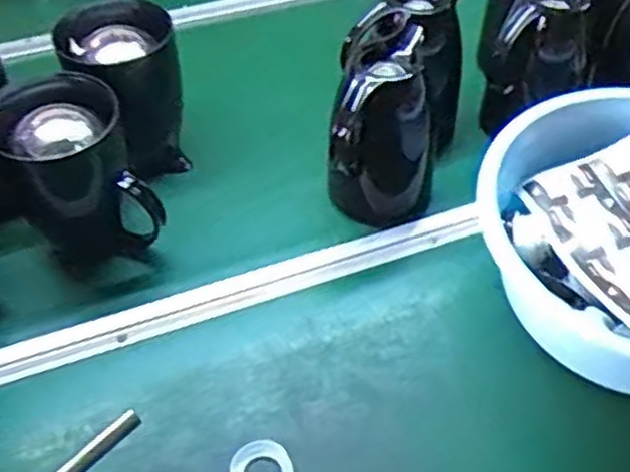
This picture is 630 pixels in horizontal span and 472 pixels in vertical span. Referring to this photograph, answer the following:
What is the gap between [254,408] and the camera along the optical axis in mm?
755

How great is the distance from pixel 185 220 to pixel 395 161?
253 millimetres

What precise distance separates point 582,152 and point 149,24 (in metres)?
0.517

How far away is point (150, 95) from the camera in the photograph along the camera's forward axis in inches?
35.65

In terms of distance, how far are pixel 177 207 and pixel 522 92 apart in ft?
1.491

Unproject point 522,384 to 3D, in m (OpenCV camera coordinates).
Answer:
(0.207, 0.148, 0.752)

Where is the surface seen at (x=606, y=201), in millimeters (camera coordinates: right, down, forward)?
(317, -37, 813)

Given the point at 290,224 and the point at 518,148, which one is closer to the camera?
the point at 518,148

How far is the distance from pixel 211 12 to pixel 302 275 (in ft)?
1.738

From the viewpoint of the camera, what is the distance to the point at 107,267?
86.2cm

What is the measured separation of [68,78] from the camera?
80.7 cm

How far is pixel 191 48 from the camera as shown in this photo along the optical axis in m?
0.981

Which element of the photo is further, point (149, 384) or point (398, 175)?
point (398, 175)

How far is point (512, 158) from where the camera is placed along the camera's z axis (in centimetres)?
82.0

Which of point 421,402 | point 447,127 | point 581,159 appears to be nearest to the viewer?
point 421,402

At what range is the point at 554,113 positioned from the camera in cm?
82.4

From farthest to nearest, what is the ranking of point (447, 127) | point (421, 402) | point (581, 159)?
point (447, 127), point (581, 159), point (421, 402)

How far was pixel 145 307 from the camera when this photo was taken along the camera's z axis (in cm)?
83.9

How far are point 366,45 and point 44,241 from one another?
42.2cm

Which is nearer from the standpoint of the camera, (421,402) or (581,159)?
(421,402)

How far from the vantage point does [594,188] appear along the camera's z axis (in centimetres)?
82.9

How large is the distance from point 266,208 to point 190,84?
0.189 m

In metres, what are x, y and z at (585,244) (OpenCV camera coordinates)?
(0.279, 0.008, 0.774)
